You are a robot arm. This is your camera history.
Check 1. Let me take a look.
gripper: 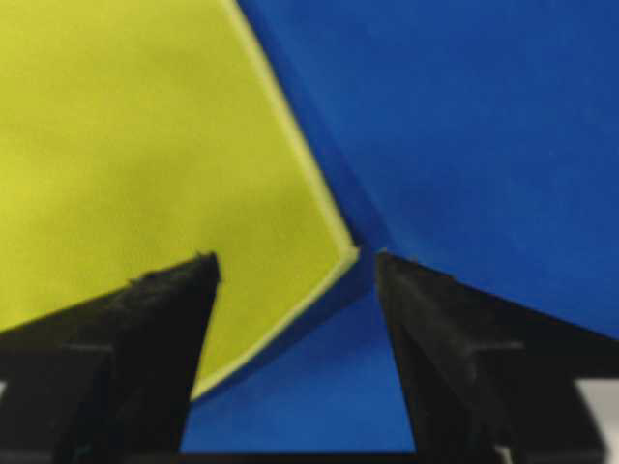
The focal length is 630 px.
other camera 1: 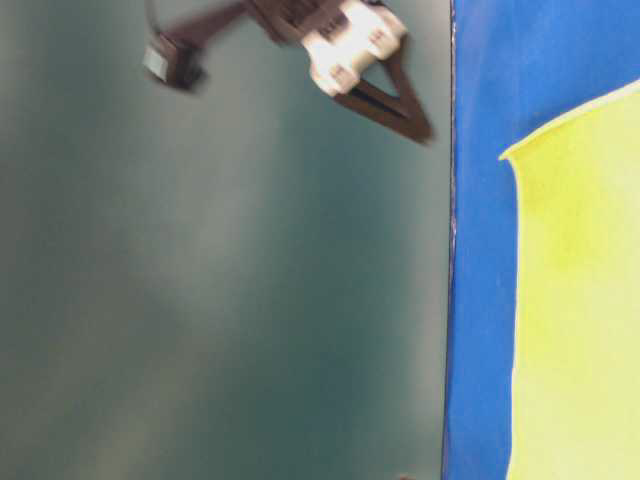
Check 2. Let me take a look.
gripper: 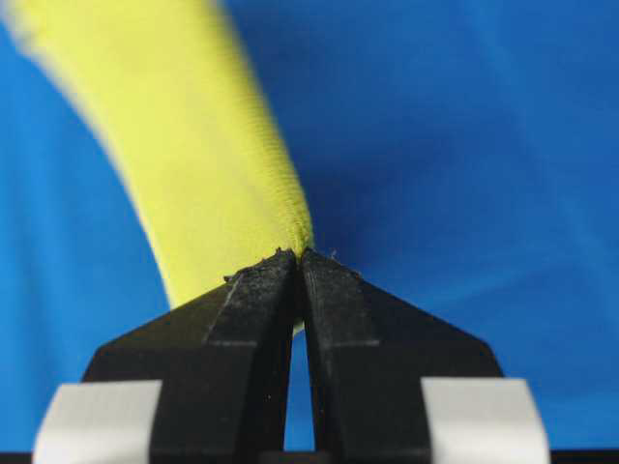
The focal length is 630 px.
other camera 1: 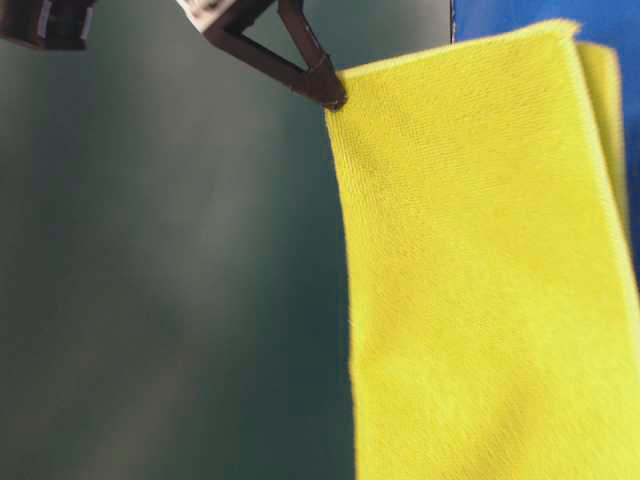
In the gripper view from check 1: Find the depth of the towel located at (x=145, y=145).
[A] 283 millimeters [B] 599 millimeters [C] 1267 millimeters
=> A
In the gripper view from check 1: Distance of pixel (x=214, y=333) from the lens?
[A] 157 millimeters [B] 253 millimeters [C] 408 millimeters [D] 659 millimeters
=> B
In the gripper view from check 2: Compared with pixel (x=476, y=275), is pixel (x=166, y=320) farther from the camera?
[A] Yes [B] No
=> B
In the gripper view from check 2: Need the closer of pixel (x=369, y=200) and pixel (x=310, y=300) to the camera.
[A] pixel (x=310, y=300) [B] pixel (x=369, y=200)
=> A
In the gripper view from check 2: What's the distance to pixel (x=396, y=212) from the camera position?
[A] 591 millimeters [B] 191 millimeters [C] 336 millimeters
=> C
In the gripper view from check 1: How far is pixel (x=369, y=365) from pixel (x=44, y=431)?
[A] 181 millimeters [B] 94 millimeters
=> A
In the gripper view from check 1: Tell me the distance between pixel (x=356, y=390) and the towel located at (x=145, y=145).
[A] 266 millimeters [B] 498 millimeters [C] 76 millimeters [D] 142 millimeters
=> D
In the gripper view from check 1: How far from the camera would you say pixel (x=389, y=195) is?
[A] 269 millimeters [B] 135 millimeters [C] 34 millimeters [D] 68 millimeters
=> A
